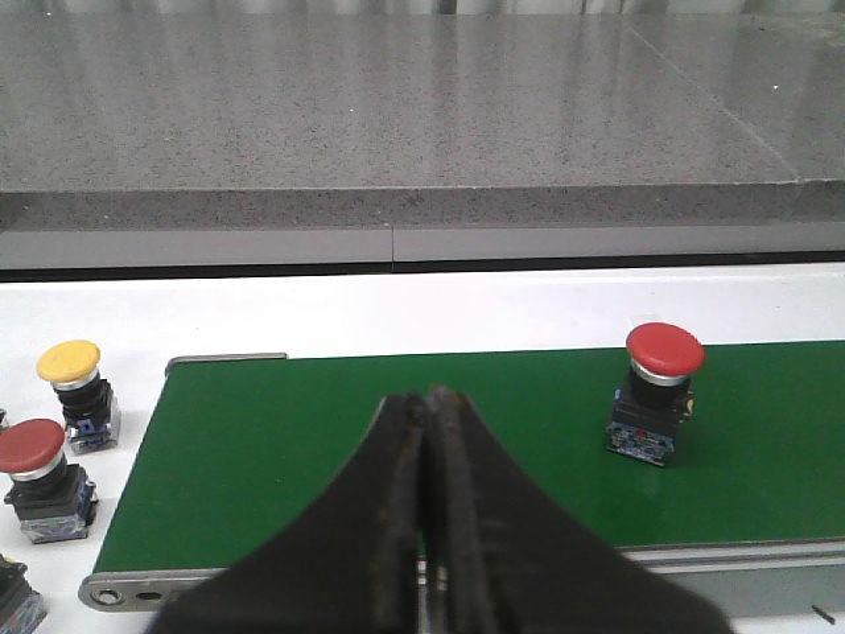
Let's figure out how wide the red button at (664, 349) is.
1.4 inches wide.
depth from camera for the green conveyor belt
About 14.9 inches.
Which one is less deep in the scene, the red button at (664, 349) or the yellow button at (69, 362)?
Going with the red button.
